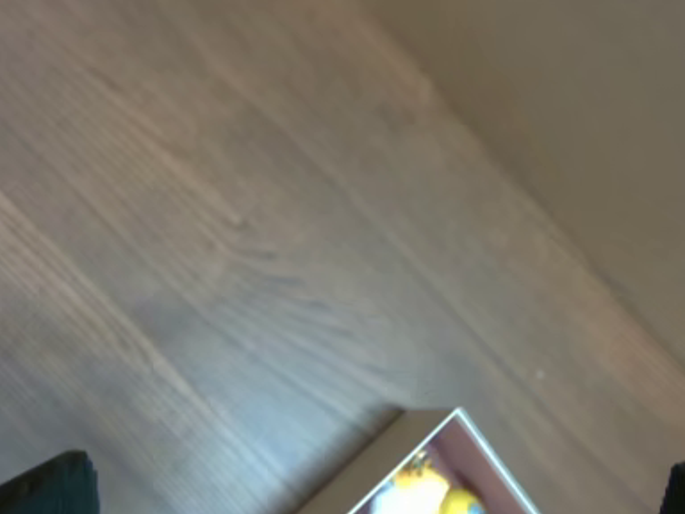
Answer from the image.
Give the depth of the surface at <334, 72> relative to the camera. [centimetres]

Depth: 56.5 cm.

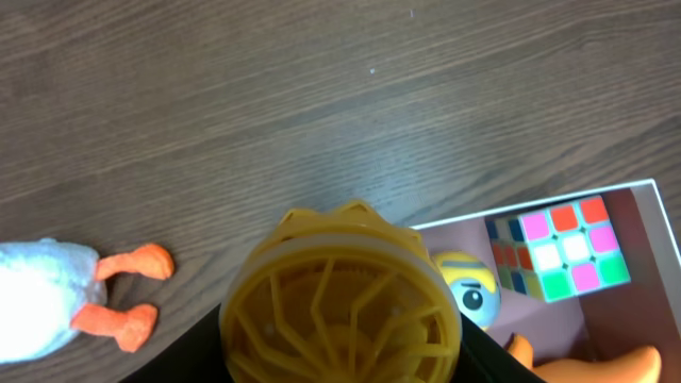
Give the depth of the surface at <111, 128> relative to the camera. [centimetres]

Depth: 28.7 cm.

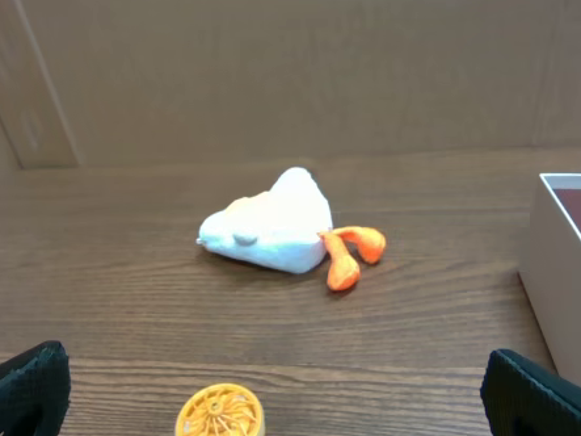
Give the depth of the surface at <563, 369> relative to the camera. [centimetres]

Depth: 26.3 cm.

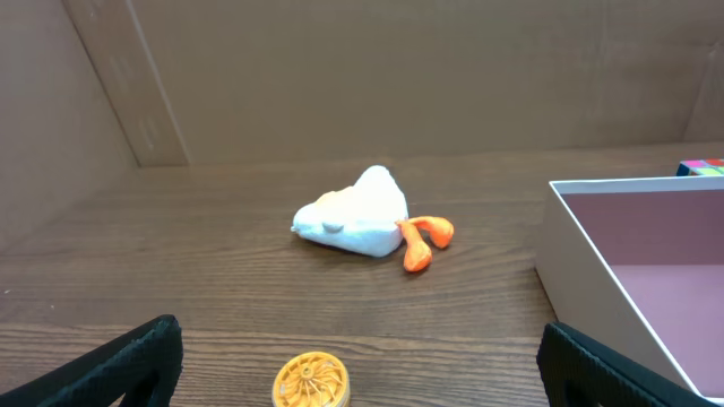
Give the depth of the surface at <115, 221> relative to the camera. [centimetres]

Depth: 51.7 cm.

